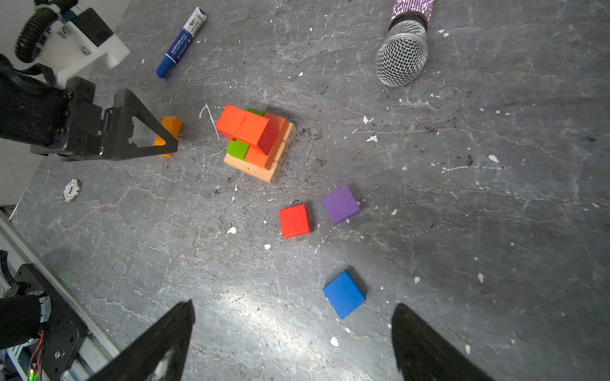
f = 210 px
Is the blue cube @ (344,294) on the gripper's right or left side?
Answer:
Right, that's it.
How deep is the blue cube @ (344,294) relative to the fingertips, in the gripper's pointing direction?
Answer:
The blue cube @ (344,294): 3.0 in.
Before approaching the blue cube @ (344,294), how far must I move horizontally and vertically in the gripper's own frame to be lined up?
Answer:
In the gripper's own frame, pointing the fingers straight at the blue cube @ (344,294) calls for a shift of 2.0 in to the right and 3.4 in down.
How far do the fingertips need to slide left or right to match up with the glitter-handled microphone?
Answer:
Just about 4.4 in to the right.
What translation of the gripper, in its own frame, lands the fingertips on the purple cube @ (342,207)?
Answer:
You'd move 2.1 in to the right, 1.0 in down and 5.0 in forward.
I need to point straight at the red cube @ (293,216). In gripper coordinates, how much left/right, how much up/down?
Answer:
The in-plane displacement from the gripper axis to the red cube @ (293,216) amounts to 0.1 in to the right and 1.6 in down.
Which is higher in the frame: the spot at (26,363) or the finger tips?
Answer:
In the frame, the finger tips appear higher than the spot at (26,363).
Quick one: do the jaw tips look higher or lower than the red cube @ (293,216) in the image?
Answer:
The jaw tips are lower in the image.
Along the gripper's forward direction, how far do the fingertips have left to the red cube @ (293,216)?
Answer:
About 5.4 in.
